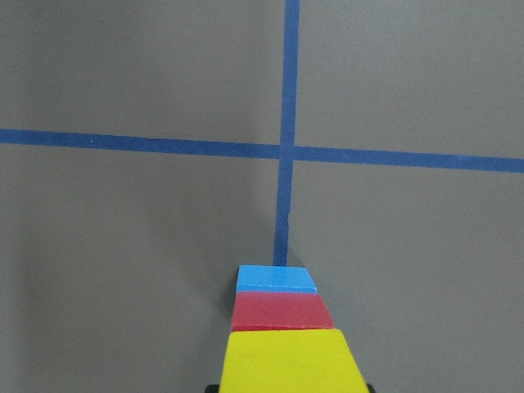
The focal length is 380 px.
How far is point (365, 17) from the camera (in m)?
0.264
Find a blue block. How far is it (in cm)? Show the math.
Pixel: (275, 279)
Endpoints: (237, 279), (312, 279)
Size in the image = 312 - 237 = 75 px
Real size: about 4.8 cm
Depth = focal length * real size / size in the image = 380 * 4.8 / 75 = 24.3 cm
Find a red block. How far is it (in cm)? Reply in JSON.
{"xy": [280, 311], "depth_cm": 20.0}
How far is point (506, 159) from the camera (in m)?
0.274
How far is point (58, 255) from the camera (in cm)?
27.2
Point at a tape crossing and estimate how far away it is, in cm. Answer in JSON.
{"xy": [287, 151], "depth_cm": 27.0}
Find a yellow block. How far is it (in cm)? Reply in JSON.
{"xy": [287, 361], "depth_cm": 14.9}
